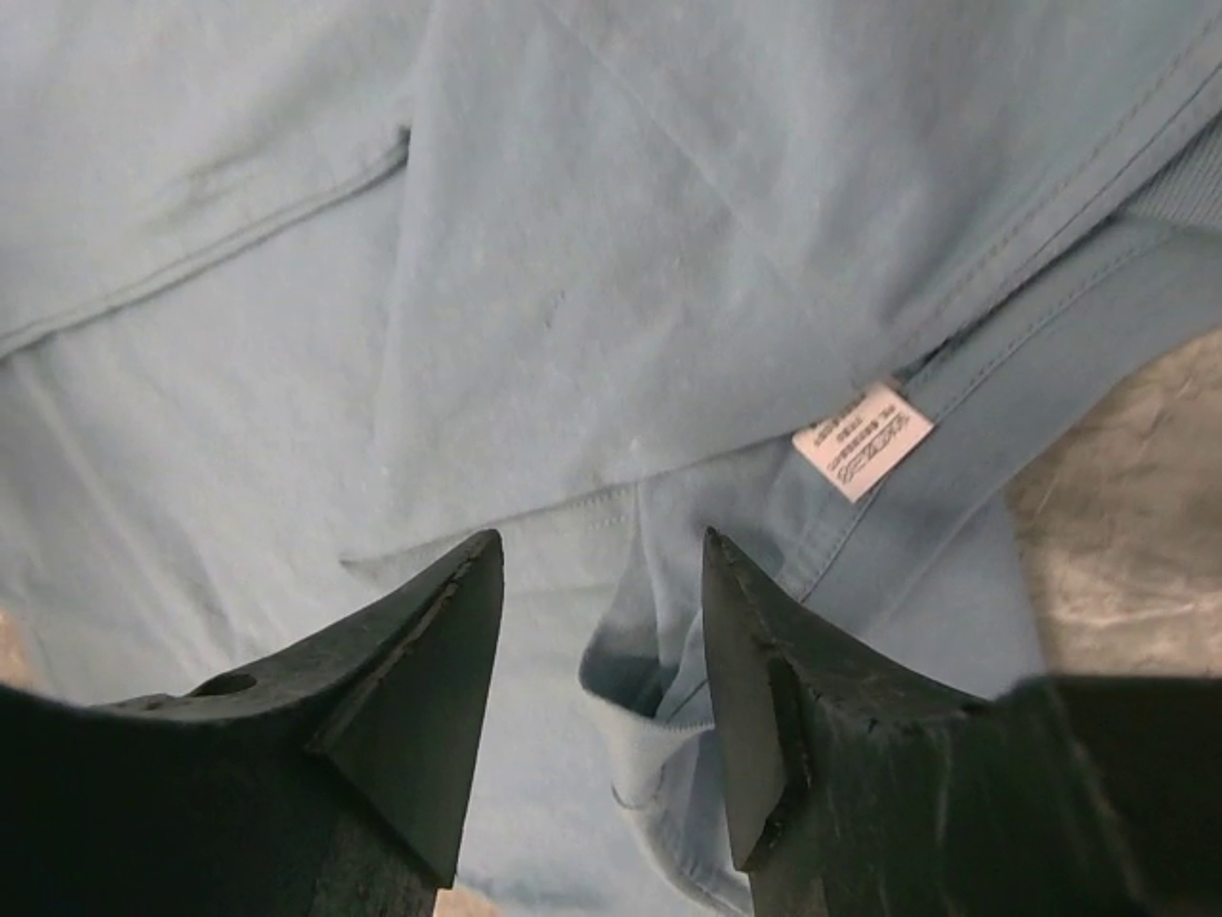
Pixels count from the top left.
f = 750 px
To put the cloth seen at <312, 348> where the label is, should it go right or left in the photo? right
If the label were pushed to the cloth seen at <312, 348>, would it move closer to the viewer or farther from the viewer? farther
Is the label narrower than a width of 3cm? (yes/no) yes
